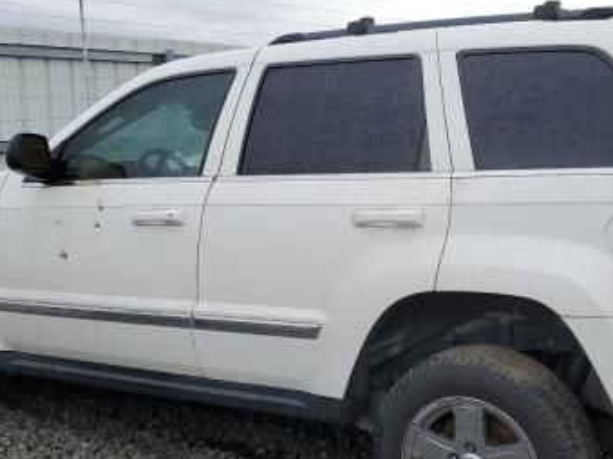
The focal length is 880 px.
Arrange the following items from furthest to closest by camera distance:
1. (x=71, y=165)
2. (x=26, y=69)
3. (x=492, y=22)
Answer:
(x=26, y=69), (x=71, y=165), (x=492, y=22)

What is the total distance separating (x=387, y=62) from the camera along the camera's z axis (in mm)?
3369

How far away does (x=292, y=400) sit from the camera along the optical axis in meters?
3.37

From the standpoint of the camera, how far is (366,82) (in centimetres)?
341

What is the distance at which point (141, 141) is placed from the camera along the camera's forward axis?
13.0 ft

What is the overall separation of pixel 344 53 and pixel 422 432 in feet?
4.92

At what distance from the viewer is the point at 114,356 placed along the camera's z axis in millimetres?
3867

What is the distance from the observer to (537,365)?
2.92 metres

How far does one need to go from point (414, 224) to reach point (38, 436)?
240cm

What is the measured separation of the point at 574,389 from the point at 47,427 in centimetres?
274

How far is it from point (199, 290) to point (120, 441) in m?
1.21

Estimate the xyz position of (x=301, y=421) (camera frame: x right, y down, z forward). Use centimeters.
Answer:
(-3, 99, 448)

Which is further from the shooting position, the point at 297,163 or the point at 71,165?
the point at 71,165

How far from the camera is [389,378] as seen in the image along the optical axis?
11.0 ft

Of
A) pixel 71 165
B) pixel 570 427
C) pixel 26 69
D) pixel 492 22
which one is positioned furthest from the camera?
pixel 26 69

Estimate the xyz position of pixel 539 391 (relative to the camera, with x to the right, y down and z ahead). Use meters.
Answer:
(0.76, 0.53, 2.80)

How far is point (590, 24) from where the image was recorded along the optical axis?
2985 mm

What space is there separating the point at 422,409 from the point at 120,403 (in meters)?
2.34

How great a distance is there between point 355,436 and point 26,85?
880 centimetres

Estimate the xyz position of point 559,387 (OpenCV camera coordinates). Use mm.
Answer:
(842, 525, 2851)

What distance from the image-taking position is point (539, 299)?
2.79 meters

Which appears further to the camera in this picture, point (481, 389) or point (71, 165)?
point (71, 165)

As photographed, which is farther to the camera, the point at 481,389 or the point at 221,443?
the point at 221,443
